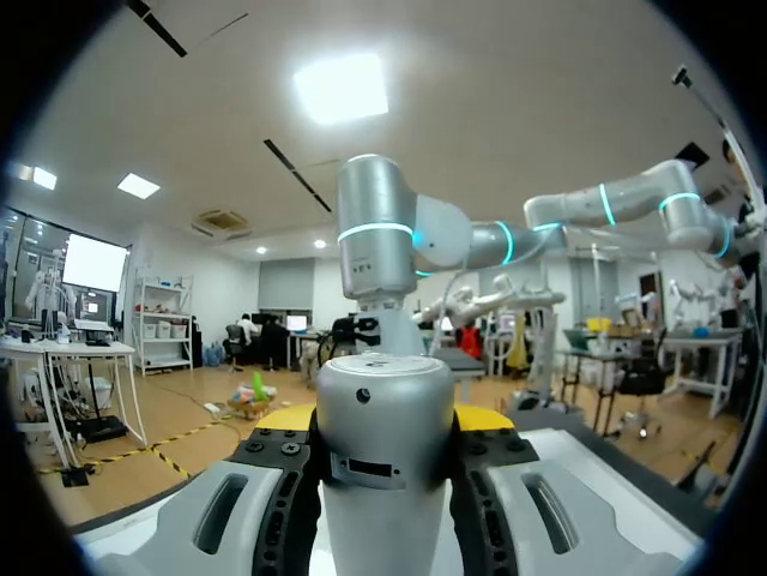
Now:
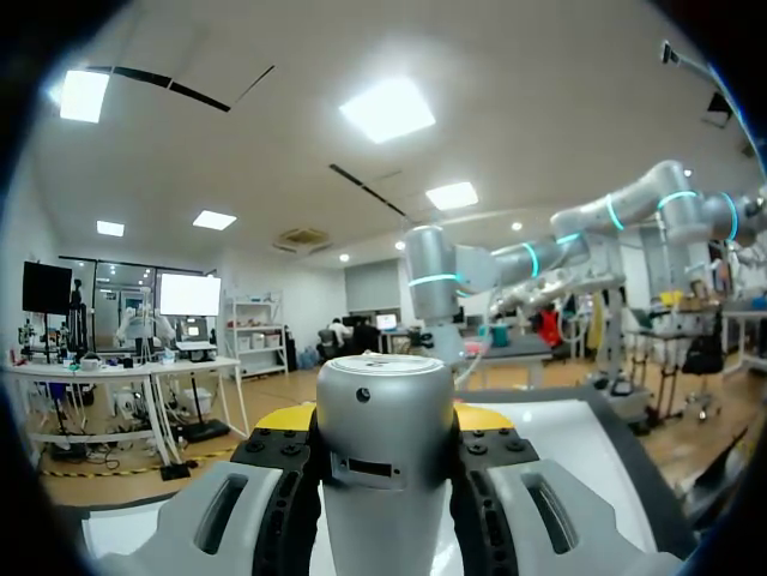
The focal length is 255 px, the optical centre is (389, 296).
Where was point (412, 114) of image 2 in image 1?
[366, 99]
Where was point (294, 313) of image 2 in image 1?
[203, 304]
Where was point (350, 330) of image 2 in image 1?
[258, 328]
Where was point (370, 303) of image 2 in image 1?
[282, 301]
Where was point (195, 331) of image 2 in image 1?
[95, 308]
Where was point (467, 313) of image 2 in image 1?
hidden
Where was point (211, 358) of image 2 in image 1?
[107, 342]
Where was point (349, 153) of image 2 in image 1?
[288, 130]
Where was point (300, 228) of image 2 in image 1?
[221, 210]
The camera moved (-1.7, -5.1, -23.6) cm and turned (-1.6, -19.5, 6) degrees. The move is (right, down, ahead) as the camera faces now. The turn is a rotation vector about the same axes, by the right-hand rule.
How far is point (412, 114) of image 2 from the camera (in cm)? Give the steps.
In image 1: (366, 99)
Lens distortion: too large to triangulate
Estimated depth ≈ 163.5 cm
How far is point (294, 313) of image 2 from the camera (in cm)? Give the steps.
In image 1: (203, 304)
Lens distortion: too large to triangulate
Estimated depth ≈ 527.1 cm
